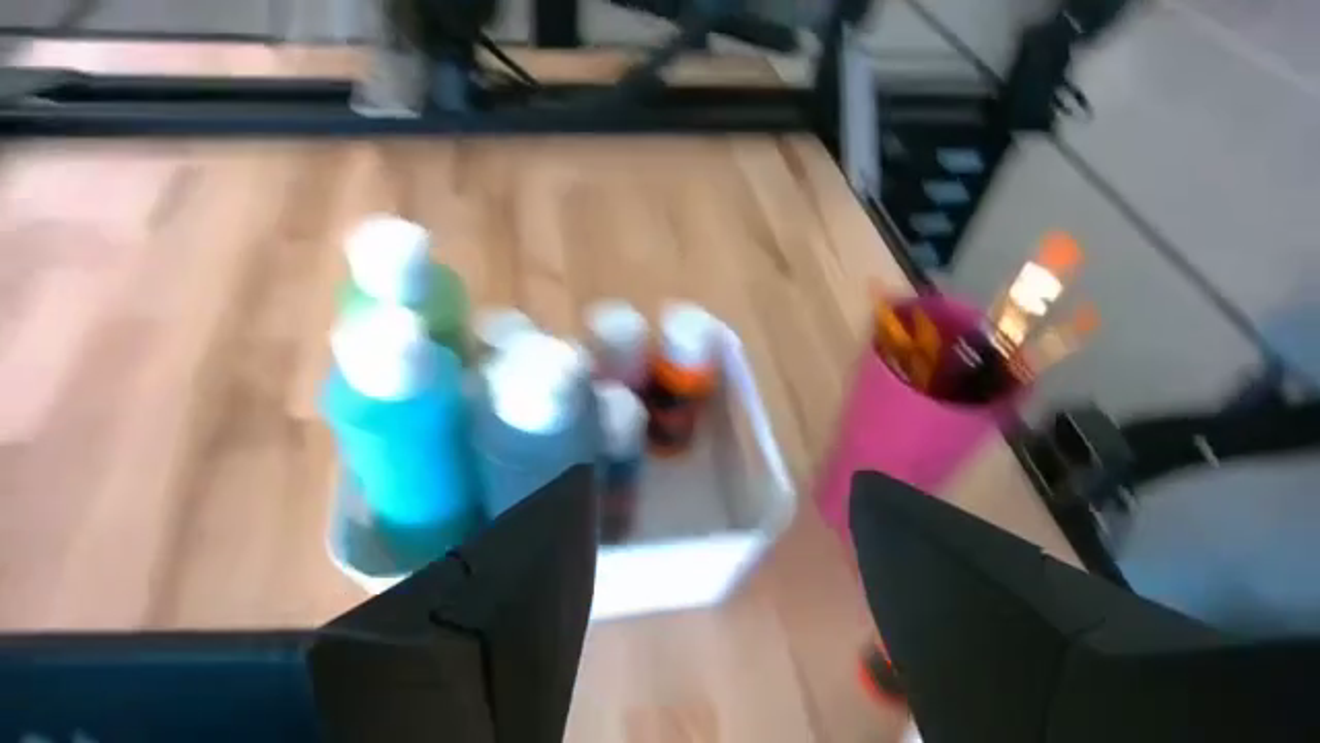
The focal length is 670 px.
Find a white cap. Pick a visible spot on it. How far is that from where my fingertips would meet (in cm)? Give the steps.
Where the fingertips would meet: pixel (727, 494), depth ≈ 11.0 cm
White cap: pixel (386, 246), depth ≈ 25.4 cm
Ahead = object depth − fingertip depth = 25.4 − 11.0 = 14.4 cm
Right of the fingertips ≈ -11.6 cm
Down from the fingertips ≈ -6.9 cm
Total distance = √(ahead² + right² + down²) = √(14.4² + (-11.6)² + (-6.9)²) = 19.7 cm
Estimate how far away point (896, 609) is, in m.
0.090
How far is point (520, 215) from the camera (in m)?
0.549
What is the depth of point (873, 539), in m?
0.097
